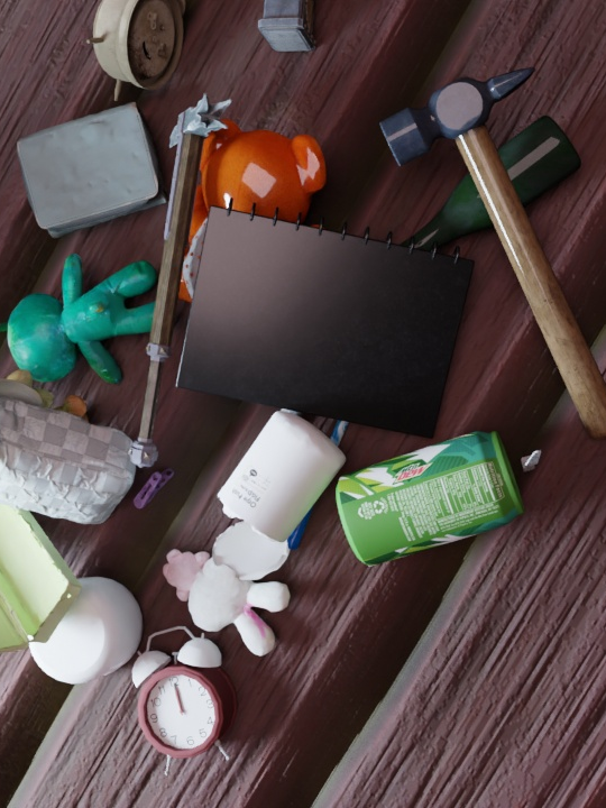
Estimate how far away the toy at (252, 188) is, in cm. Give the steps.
Endpoints: (222, 121), (192, 298)
Actual span ≈ 16.4 cm
Span in pixels = √((222 − 192)² + (298 − 121)²) = 180 px
Focal length ≈ 1030 px
Depth = focal length × actual span / span in pixels = 1030 × 16.4 / 180 = 93.8 cm
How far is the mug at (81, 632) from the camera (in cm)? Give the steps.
Endpoints: (124, 585), (53, 679)
Actual span ≈ 11.0 cm
Span in pixels = √((124 − 53)² + (679 − 585)²) = 118 px
Depth = focal length × actual span / span in pixels = 1030 × 11.0 / 118 = 96.0 cm
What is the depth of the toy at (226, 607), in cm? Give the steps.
Endpoints: (166, 556), (287, 605)
Actual span ≈ 12.0 cm
Span in pixels = √((287 − 166)² + (605 − 556)²) = 131 px
Depth = focal length × actual span / span in pixels = 1030 × 12.0 / 131 = 94.4 cm
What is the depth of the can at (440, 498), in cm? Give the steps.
Endpoints: (342, 528), (513, 472)
Actual span ≈ 15.3 cm
Span in pixels = √((513 − 342)² + (528 − 472)²) = 180 px
Depth = focal length × actual span / span in pixels = 1030 × 15.3 / 180 = 87.5 cm
